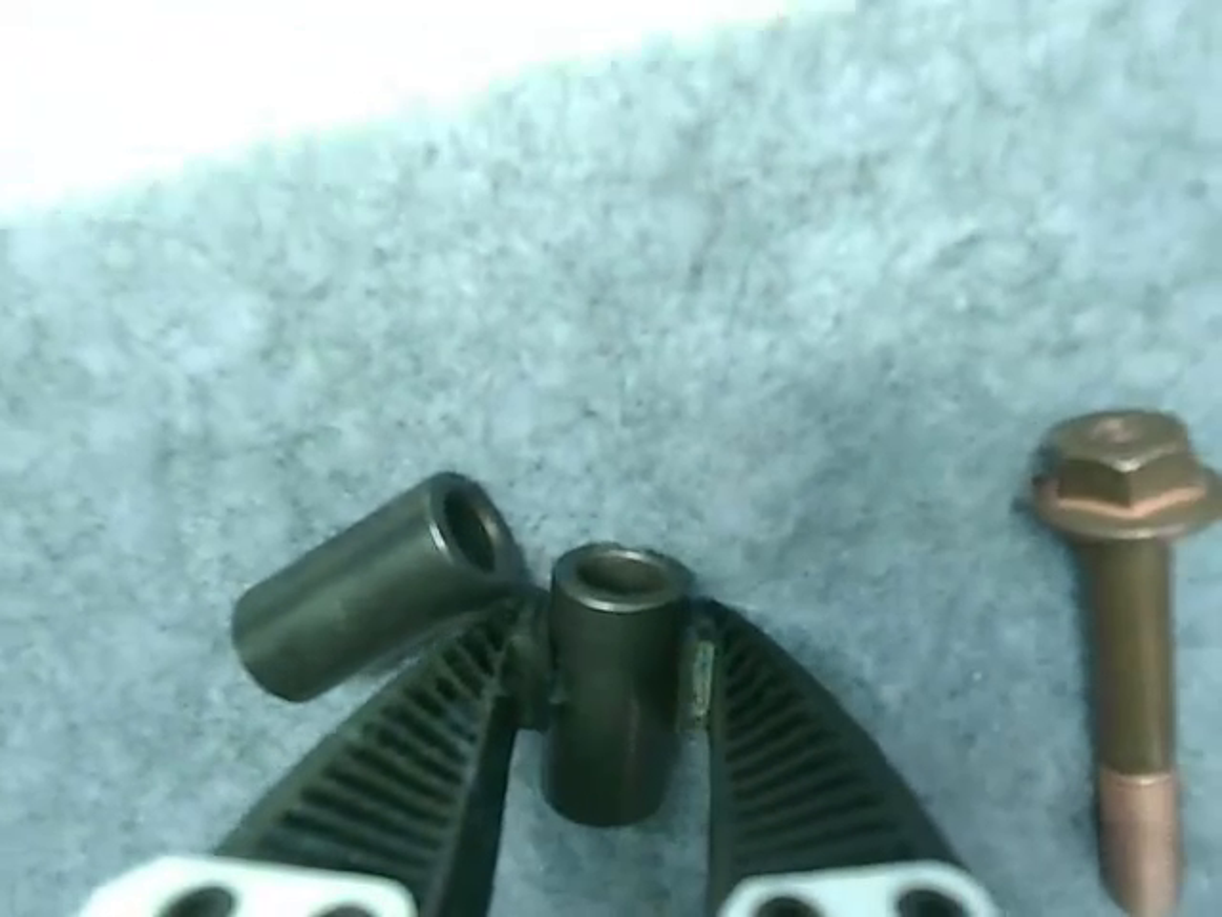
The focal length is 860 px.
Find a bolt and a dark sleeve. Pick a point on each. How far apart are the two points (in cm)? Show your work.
Bolt: pixel (1131, 633), depth ≈ 10.4 cm
Dark sleeve: pixel (611, 717), depth ≈ 10.6 cm
Difference in the image plane ≈ 6.4 cm
Depth difference = 10.6 - 10.4 = 0.2 cm
Distance = sqrt(difference in the image plane^2 + depth difference^2) = sqrt(6.4^2 + 0.2^2) = 6.4 cm
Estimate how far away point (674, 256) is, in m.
0.103
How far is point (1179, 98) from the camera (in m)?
0.091
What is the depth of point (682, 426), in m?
0.110
